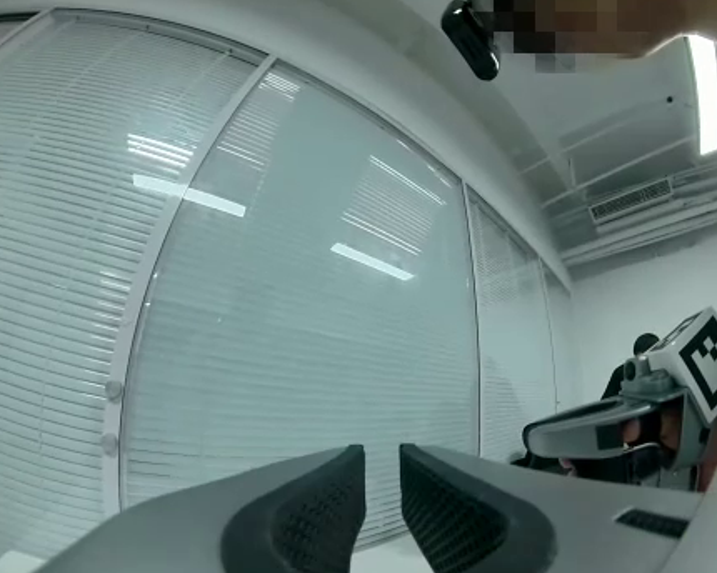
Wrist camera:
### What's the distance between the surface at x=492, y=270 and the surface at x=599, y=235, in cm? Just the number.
200.9

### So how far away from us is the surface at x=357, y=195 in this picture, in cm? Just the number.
81.5

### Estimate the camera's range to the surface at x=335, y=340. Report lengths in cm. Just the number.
61.7

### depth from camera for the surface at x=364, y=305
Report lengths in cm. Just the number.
69.7

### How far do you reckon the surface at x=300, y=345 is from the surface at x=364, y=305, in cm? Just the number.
21.6

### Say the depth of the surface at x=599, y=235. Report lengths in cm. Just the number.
196.7

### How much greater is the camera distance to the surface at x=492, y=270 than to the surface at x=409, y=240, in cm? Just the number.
29.9

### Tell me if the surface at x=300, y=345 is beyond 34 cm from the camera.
yes

